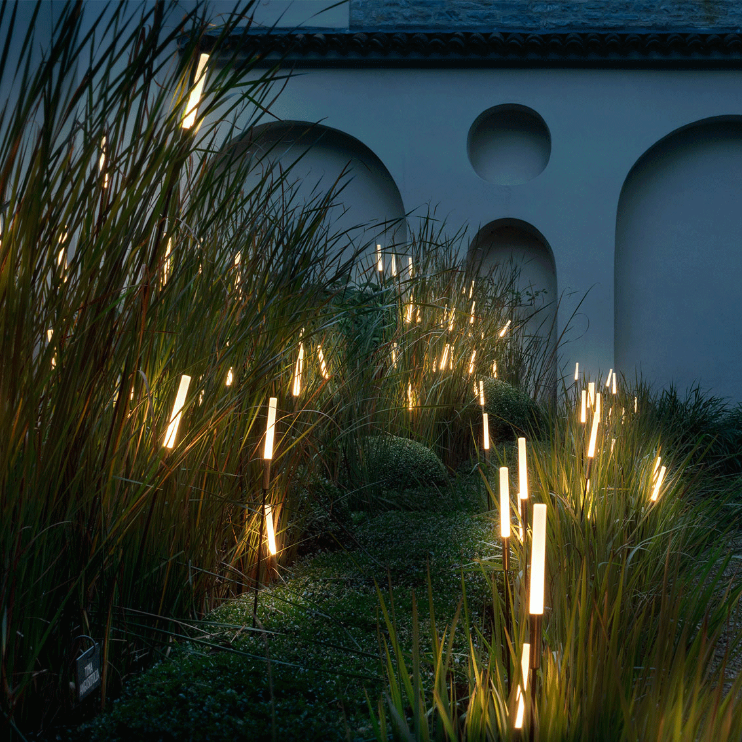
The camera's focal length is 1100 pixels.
the warm glowing lamp @ (523, 686) span across (m) ... 0.02
the glowing light rod @ (196, 93) measured width (m) ... 0.03
the illuminated garden light @ (537, 581) breadth (m) ... 0.03
camera-to-illuminated garden light @ (537, 581) distance (m) ... 2.50
measured depth of the glowing light rod @ (196, 93) (m) ... 2.92
